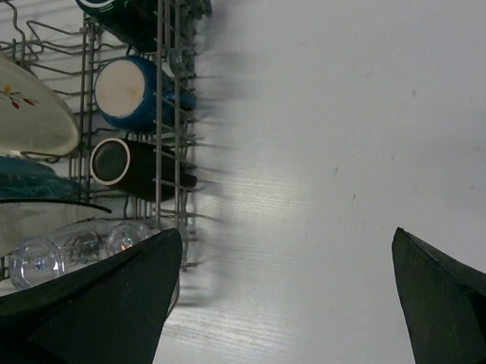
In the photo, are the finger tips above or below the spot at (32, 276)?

Above

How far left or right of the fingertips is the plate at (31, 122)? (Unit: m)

Left 0.306 m

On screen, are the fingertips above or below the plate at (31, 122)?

Below

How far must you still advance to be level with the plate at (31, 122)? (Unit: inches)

Roughly 9.9 in

